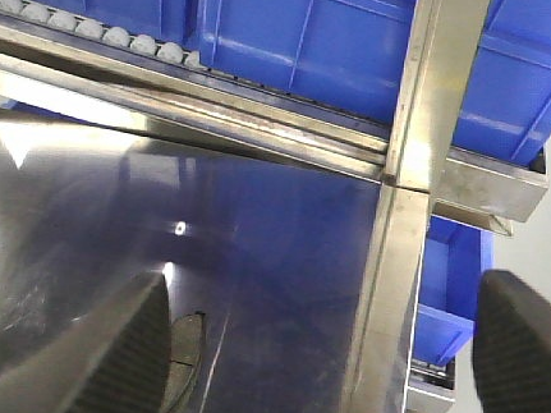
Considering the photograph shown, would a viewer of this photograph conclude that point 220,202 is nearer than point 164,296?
No

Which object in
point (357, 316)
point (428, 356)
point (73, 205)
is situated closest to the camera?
point (357, 316)

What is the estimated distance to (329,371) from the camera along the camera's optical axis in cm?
56.1

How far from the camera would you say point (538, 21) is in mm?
639

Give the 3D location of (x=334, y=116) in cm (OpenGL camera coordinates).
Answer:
(7.1, 10.9, -76.1)

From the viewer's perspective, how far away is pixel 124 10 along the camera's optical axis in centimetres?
81.6

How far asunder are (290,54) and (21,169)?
32.9 centimetres

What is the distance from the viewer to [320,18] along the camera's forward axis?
0.70 meters

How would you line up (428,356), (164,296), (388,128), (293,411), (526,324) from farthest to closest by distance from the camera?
(428,356)
(388,128)
(293,411)
(164,296)
(526,324)

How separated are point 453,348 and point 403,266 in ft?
1.97

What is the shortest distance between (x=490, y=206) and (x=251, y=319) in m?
0.35

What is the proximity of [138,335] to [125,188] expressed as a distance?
620 mm

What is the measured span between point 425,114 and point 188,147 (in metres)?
0.28

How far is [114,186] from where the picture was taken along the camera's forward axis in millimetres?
708

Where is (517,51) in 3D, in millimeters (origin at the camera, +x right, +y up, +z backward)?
(259, 166, -654)

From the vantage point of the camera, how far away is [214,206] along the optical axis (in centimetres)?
69.1

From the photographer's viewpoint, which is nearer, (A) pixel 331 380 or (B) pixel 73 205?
(A) pixel 331 380

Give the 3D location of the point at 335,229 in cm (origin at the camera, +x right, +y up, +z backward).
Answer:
(6.4, -2.5, -67.2)

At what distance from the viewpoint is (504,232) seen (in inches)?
31.33

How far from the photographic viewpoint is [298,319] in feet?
1.96

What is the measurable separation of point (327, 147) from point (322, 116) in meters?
0.04

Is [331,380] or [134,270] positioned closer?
[331,380]

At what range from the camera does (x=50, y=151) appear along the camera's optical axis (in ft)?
2.44
